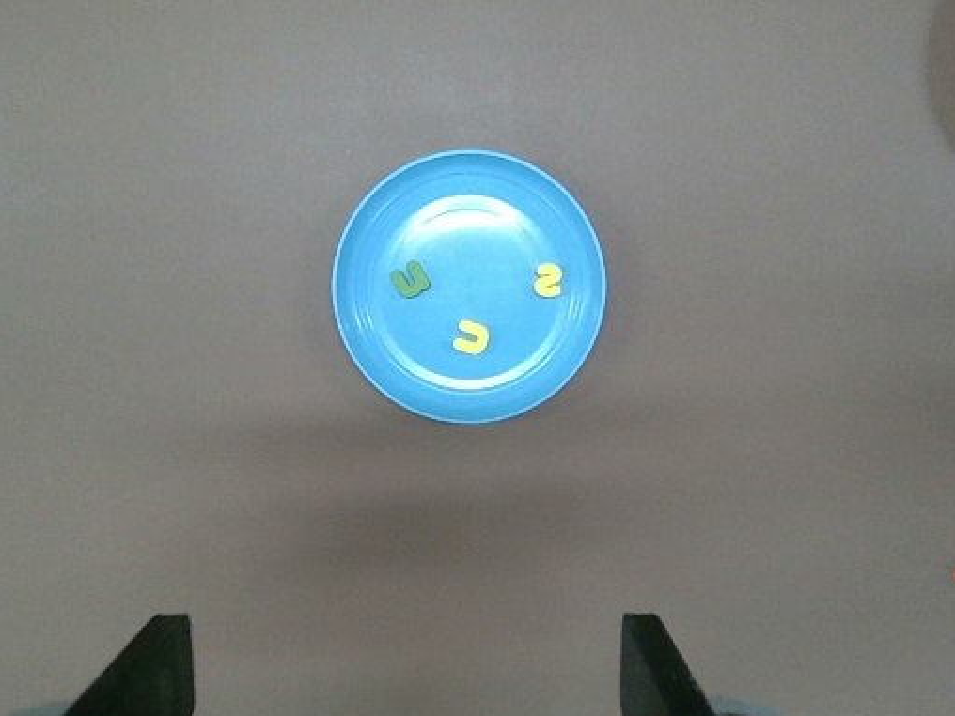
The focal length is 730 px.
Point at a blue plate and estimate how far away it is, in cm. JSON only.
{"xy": [469, 269], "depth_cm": 54.3}
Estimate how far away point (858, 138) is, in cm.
53.9
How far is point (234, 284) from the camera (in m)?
0.545
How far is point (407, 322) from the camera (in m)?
0.546
